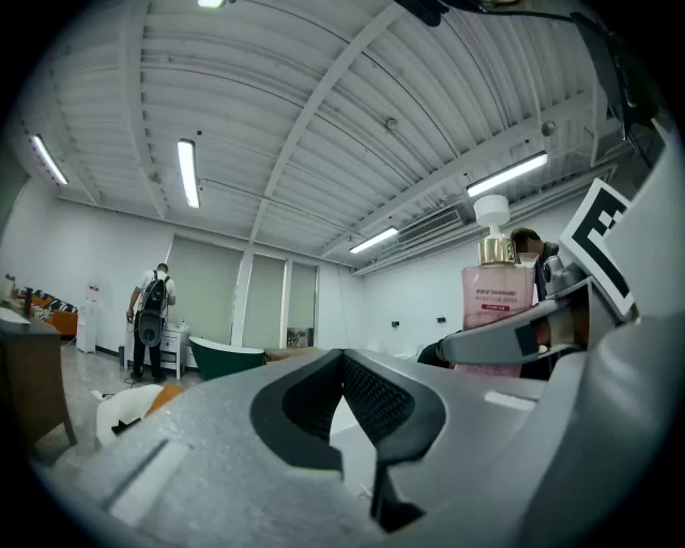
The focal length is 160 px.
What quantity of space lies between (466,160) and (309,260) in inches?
154.69

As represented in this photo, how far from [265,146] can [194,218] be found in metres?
2.45

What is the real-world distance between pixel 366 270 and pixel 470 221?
9.624 ft

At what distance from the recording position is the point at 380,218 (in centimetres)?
271.4

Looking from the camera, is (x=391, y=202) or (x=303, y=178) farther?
(x=391, y=202)

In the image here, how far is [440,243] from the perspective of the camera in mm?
3062

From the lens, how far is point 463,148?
1491 millimetres

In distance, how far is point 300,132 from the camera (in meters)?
1.32

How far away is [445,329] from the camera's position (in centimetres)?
292.6

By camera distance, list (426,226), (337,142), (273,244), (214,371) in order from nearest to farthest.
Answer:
(337,142), (214,371), (426,226), (273,244)

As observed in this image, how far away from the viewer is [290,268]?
400.5cm

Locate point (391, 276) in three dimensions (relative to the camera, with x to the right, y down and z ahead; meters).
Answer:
(1.370, 0.163, 4.390)

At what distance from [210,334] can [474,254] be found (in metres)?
5.64

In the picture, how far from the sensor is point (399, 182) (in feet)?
7.18

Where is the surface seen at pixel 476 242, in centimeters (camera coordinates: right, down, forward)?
(278.4, -58.8, 274.8)

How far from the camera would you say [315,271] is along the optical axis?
4.50 meters

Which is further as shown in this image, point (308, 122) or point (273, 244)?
point (273, 244)

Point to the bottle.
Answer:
(499, 305)
